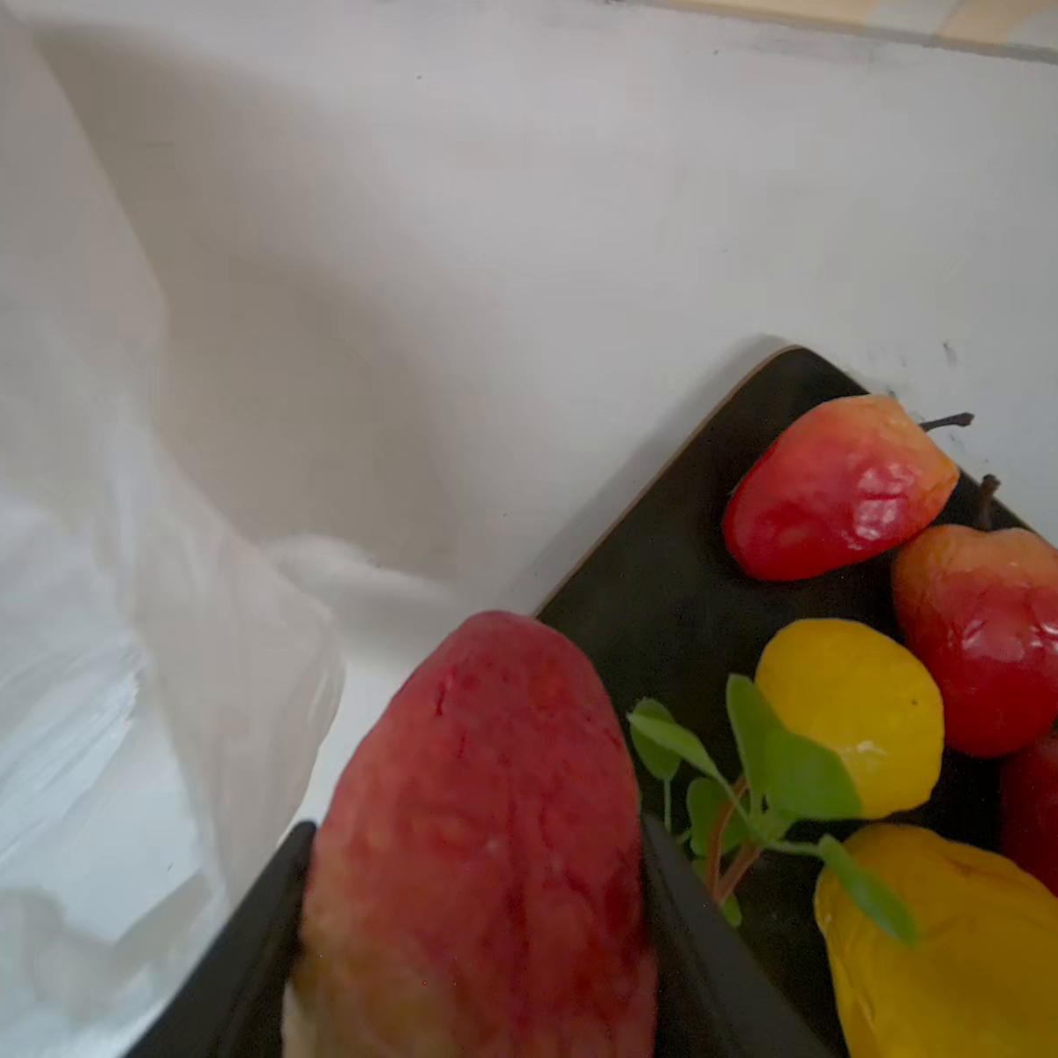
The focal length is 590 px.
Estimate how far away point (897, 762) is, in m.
0.17
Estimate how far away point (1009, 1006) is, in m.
0.14
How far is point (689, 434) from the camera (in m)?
0.26
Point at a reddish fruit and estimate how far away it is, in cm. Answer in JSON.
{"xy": [477, 938], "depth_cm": 6.2}
